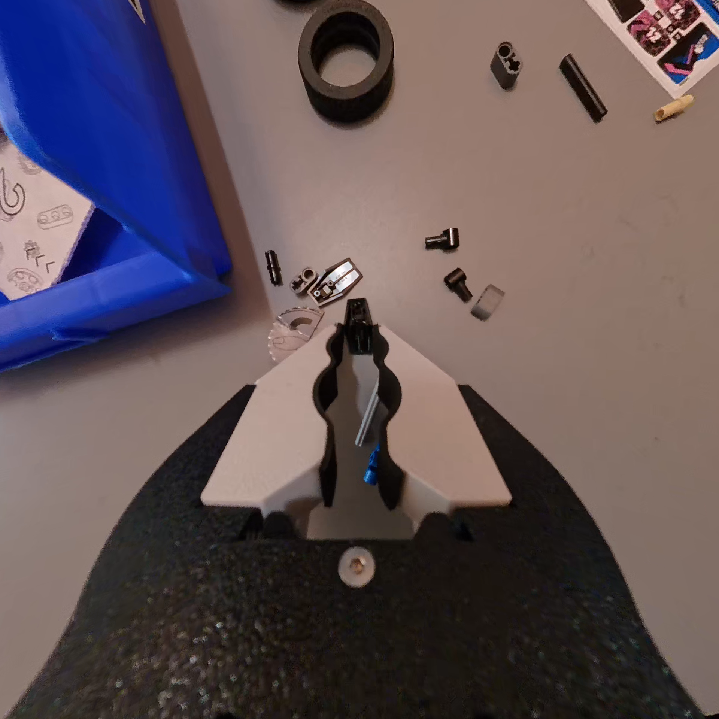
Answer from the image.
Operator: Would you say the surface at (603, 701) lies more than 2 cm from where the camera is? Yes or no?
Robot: yes
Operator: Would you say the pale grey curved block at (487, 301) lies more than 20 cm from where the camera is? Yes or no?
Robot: no
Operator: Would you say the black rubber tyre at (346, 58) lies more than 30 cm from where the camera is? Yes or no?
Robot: no
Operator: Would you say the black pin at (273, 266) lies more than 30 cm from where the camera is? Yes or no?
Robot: no
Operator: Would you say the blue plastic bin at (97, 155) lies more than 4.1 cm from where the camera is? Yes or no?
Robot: yes
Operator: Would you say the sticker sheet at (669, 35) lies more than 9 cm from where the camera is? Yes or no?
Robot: yes
